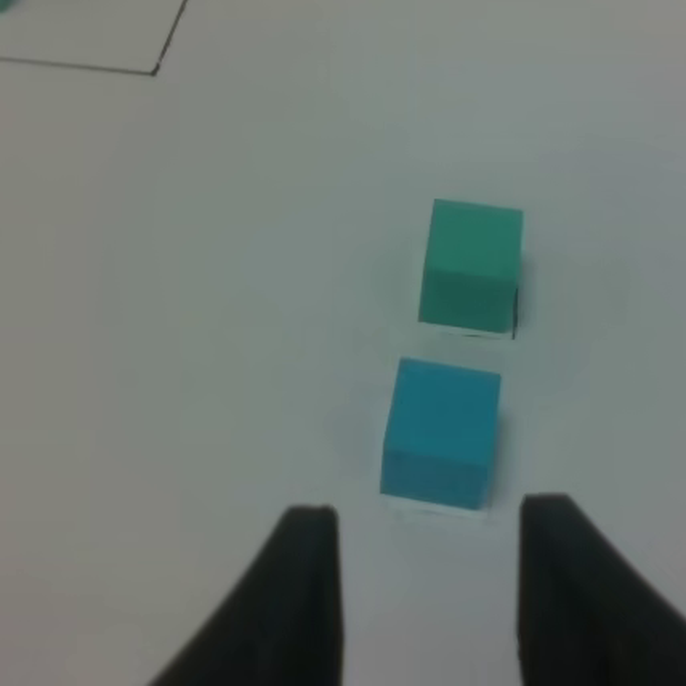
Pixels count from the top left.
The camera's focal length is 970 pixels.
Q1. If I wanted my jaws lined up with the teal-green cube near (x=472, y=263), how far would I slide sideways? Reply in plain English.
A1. Relative to the jaws, the side-to-side position of the teal-green cube near (x=472, y=263) is 4 centimetres to the right.

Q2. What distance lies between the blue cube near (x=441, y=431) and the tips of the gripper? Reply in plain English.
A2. The gap between the jaw tips and the blue cube near (x=441, y=431) is about 24 centimetres.

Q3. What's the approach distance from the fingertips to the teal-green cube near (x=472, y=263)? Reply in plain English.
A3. Measured along the approach axis, the fingertips are short of the teal-green cube near (x=472, y=263) by 29 centimetres.

